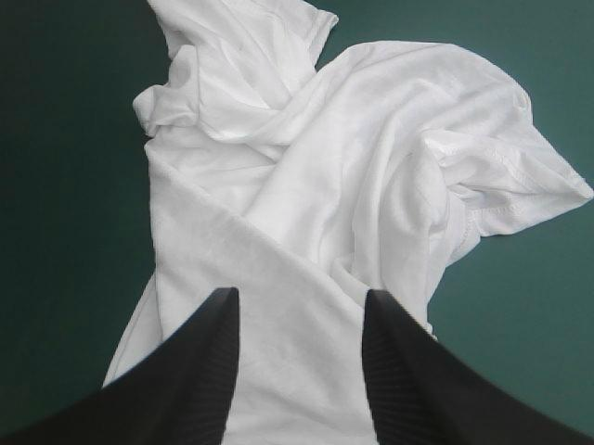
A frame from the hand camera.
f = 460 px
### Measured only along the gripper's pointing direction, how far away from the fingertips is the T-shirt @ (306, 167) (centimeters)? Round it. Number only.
20

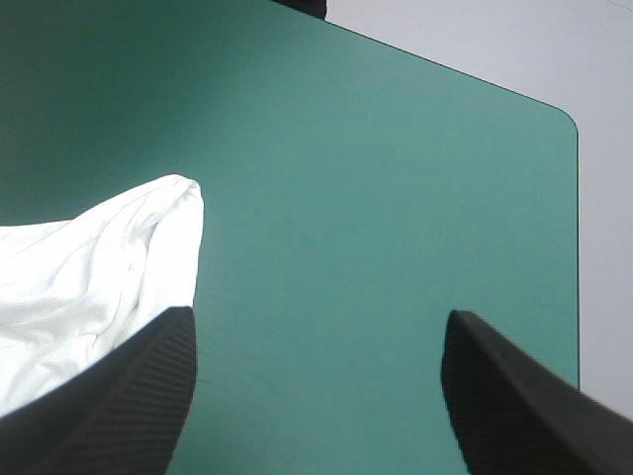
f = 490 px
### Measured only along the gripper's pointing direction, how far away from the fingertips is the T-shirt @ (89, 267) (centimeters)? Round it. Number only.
26

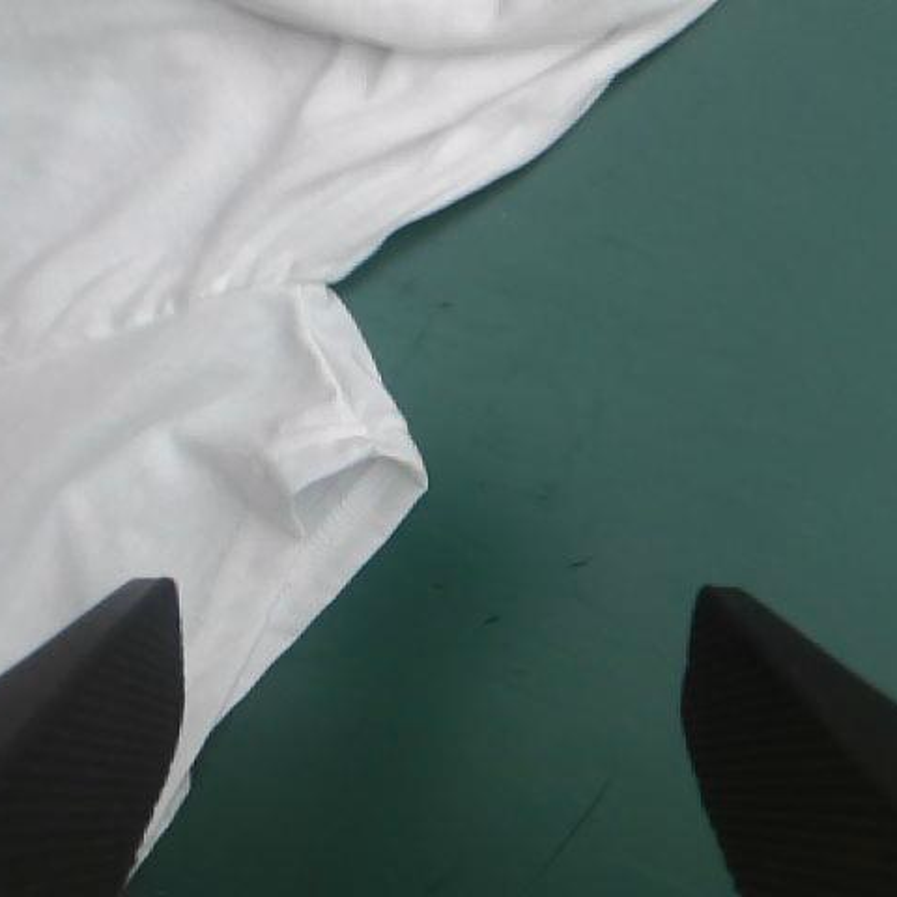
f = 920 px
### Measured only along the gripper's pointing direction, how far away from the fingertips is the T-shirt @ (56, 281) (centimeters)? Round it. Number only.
17

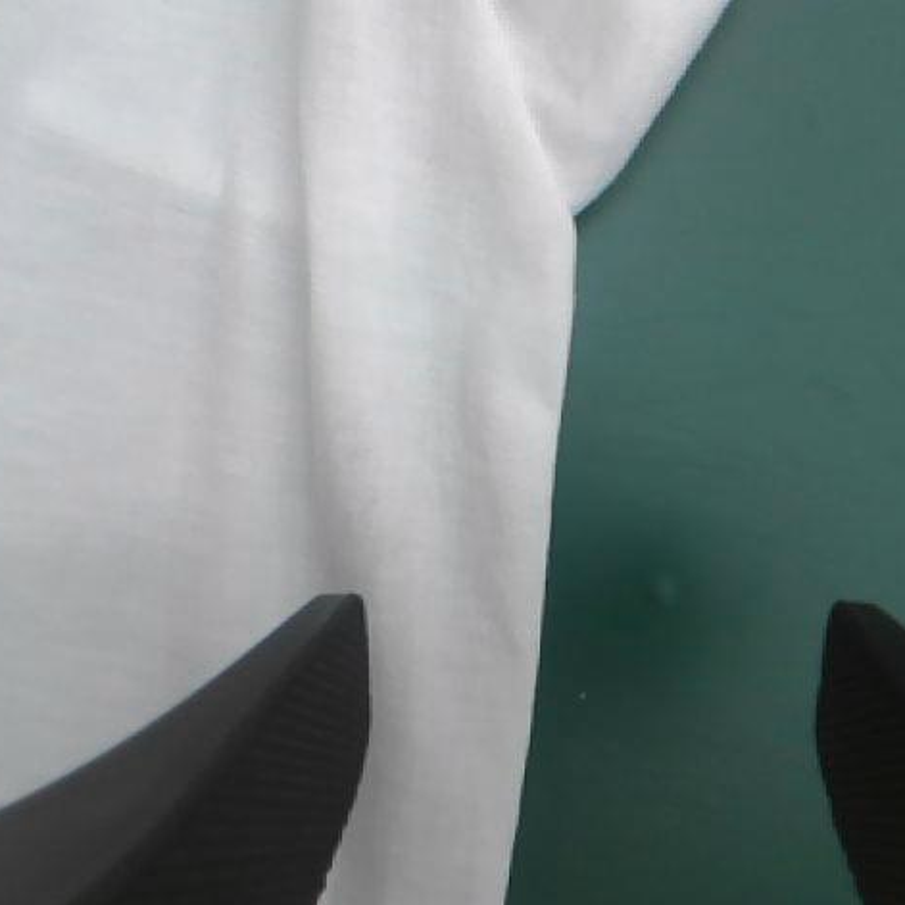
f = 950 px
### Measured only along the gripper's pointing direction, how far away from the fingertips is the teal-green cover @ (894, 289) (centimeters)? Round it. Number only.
8

